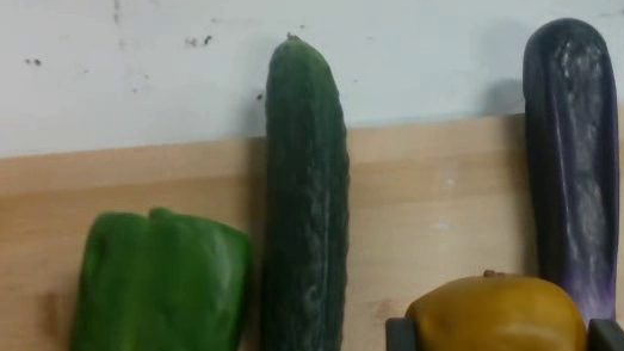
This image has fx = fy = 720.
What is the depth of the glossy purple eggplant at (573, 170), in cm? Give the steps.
True size ≈ 4.2 cm
Opposite edges: (529, 173), (618, 168)
Apparent size = √((618 - 529)² + (173 - 168)²) = 89 px
Depth = focal length × true size / apparent size = 720 × 4.2 / 89 = 34.0 cm
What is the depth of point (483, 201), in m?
0.36
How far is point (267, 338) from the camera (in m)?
0.29
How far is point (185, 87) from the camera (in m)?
0.38
